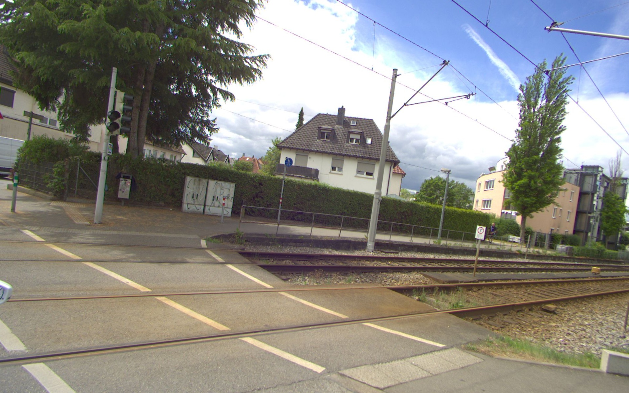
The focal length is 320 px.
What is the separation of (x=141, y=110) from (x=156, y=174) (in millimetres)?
2428

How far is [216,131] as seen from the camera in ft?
47.5

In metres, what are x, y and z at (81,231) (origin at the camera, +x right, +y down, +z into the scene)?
(-5.64, 0.60, 7.78)

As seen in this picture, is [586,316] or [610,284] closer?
[586,316]

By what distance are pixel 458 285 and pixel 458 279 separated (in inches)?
54.7

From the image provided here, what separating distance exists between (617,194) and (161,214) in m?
74.2

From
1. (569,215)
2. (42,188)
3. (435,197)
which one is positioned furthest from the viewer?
(435,197)

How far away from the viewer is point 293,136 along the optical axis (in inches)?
1332

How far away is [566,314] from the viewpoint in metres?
7.63

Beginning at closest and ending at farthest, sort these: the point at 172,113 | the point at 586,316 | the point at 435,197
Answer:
the point at 586,316, the point at 172,113, the point at 435,197

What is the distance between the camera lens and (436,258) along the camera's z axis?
15.0m

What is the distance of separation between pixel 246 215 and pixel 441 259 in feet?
30.0

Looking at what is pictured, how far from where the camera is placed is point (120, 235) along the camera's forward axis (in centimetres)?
797

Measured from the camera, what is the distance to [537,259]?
2375 centimetres

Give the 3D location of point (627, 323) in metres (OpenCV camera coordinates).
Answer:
(6.83, 2.50, 7.08)

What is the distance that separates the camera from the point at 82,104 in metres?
13.8

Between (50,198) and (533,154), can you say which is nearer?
(50,198)

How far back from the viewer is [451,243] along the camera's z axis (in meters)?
20.6

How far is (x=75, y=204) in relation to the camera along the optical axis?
36.0ft

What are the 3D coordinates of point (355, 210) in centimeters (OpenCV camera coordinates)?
(219, 25, 1802)

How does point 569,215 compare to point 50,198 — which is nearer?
point 50,198

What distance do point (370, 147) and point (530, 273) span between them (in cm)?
2067

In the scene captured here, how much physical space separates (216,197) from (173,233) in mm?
4415
